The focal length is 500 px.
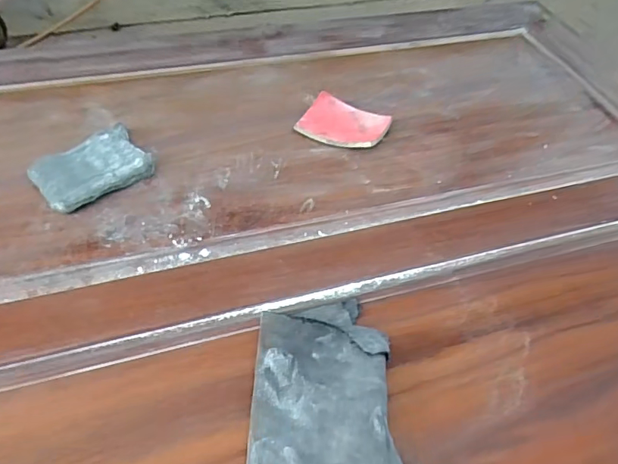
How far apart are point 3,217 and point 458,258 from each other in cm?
43.7

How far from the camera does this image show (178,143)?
0.566m

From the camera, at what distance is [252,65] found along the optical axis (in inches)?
26.25

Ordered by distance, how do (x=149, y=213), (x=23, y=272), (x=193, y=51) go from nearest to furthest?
(x=23, y=272) → (x=149, y=213) → (x=193, y=51)

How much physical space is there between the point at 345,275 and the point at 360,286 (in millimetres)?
17

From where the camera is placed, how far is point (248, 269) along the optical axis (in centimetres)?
46.3

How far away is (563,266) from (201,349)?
349 millimetres

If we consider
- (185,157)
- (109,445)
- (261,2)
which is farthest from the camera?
(261,2)

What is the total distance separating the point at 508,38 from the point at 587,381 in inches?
22.39

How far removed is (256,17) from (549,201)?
1.151 metres

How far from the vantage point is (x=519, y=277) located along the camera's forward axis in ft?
1.553

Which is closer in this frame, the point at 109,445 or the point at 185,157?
the point at 109,445

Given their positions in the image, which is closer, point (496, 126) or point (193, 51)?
point (496, 126)

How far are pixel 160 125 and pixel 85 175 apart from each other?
0.114m

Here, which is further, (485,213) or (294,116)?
(294,116)

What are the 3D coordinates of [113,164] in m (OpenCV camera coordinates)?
(-0.201, -0.069, 0.520)

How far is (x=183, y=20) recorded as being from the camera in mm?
1424

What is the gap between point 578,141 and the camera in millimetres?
606

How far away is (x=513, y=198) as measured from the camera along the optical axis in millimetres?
549

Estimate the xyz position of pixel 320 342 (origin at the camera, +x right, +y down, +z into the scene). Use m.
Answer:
(0.009, 0.088, 0.402)

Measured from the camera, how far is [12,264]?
44.9cm

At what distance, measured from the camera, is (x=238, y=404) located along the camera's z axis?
38.4 centimetres

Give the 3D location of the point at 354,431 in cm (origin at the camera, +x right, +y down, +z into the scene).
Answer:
(3.2, 14.0, 35.4)
